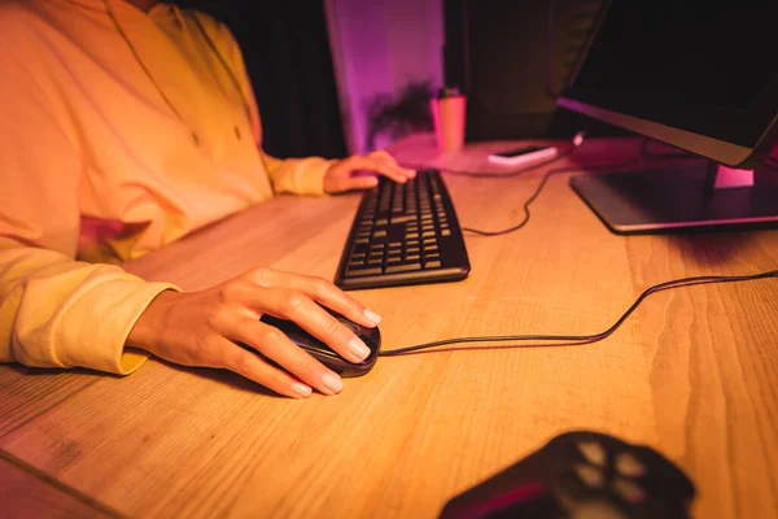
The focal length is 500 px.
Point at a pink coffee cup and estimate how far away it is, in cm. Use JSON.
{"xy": [449, 118], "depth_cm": 108.7}
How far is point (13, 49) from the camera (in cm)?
63.8
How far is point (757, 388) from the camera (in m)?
0.372
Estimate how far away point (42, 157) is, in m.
0.630
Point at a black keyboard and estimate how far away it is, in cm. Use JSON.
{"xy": [403, 236], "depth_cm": 59.2}
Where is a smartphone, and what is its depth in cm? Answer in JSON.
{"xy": [523, 156], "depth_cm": 93.1}
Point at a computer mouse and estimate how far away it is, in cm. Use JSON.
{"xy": [330, 352], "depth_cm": 42.1}
